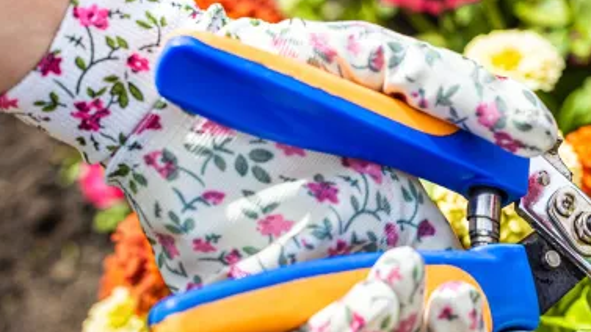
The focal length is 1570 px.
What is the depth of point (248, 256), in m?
0.527
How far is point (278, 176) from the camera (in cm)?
53.3
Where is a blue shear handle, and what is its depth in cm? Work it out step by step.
Pixel: (329, 285)
Edge pixels: (148, 320), (530, 273)
Apparent size = sqrt((530 - 148)**2 + (320 - 273)**2) = 385 px
True size ~ 12.0 cm
Depth = focal length * true size / apparent size = 1570 * 12.0 / 385 = 48.9 cm
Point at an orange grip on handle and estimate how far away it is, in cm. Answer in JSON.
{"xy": [273, 312], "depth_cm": 48.5}
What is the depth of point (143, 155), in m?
0.540
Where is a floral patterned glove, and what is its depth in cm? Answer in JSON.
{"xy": [281, 185], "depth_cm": 52.9}
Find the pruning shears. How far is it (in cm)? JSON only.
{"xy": [436, 160], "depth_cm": 53.5}
